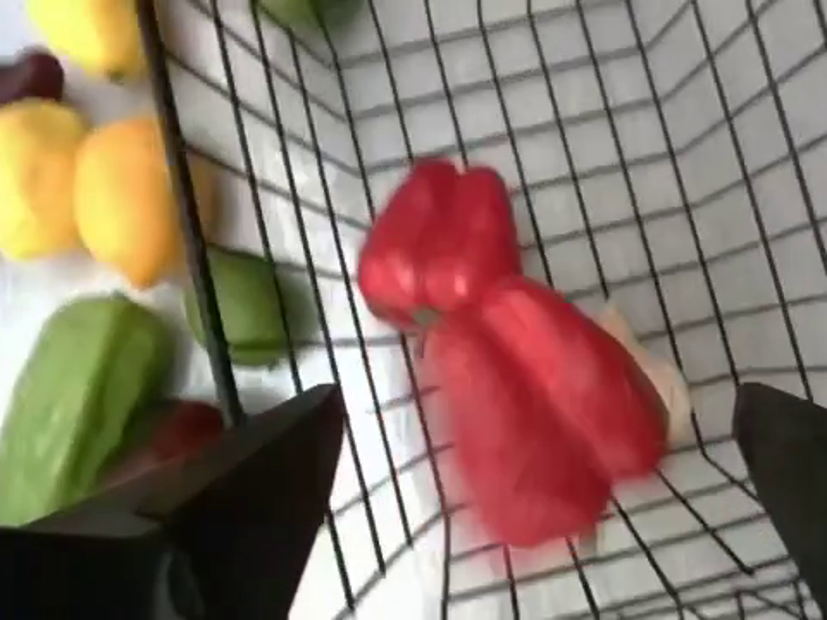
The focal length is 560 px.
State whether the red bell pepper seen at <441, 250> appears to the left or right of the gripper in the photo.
Left.
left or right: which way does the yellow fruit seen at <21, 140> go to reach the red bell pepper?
Right.
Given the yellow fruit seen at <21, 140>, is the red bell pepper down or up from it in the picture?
Down.
